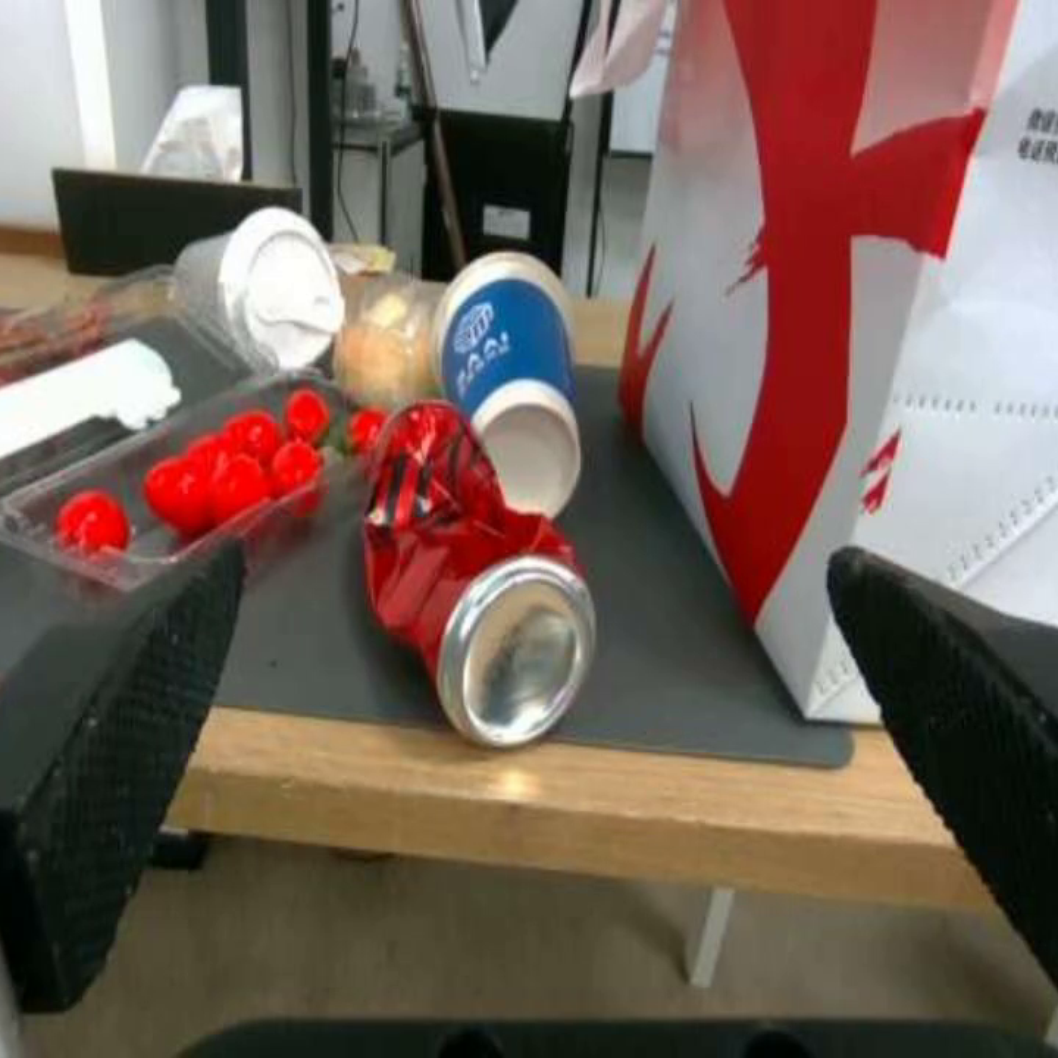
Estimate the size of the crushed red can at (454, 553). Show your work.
Actual size ≈ 12.9 cm
Endpoints: (378, 447), (566, 710)
Apparent size = √((566 − 378)² + (710 − 447)²) = 323 px
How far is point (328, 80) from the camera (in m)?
1.404
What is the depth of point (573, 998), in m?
1.012
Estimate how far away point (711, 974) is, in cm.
104.1
